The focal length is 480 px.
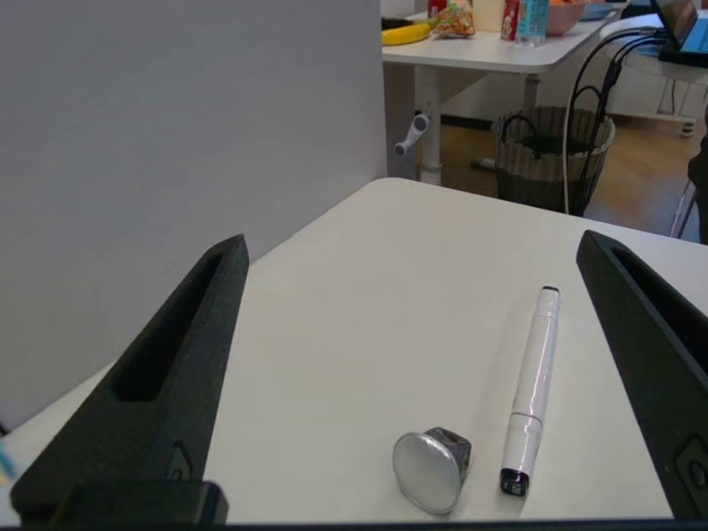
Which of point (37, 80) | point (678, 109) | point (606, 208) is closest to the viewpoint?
point (37, 80)

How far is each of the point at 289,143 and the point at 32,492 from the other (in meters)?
0.378

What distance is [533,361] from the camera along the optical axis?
0.279 m

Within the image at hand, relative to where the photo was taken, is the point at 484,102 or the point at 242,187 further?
the point at 484,102

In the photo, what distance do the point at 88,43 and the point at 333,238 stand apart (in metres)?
0.239

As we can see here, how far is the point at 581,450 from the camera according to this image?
0.784 ft

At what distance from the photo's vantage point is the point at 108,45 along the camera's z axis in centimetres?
27.7

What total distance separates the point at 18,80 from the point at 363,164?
0.320 metres

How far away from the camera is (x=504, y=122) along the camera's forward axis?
159.8 cm

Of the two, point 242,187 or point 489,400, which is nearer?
point 489,400

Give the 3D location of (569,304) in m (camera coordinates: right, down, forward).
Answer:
(0.157, 0.028, 0.335)

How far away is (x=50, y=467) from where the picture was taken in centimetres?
6.6

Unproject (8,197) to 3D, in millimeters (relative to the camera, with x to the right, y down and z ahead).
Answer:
(-179, -35, 257)

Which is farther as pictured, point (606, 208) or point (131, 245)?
point (606, 208)

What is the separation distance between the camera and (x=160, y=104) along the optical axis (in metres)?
0.311

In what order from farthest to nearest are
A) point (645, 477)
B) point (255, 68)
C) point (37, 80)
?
point (255, 68)
point (37, 80)
point (645, 477)

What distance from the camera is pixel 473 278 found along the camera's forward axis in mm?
373

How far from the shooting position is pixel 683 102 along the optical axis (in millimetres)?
2000

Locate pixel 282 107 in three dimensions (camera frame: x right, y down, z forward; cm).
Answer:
(-5.8, -13.0, 39.8)

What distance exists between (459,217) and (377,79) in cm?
16.9

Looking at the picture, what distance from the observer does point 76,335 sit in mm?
306

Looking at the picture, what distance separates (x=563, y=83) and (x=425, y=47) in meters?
0.969

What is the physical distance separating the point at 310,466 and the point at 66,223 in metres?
0.196
